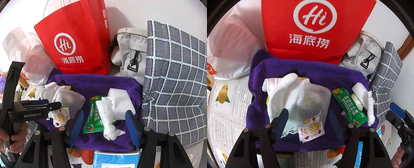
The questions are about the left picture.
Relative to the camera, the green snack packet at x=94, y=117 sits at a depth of 0.202 m.
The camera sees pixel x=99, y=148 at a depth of 0.145 m.
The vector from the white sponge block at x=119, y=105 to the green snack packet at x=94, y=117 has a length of 0.072 m.
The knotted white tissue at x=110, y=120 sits 0.157 m from the camera.
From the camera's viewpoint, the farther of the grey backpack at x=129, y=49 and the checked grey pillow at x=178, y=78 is the grey backpack.
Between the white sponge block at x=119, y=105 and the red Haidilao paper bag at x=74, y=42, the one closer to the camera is the white sponge block.
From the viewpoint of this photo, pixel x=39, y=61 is 0.293 m away.
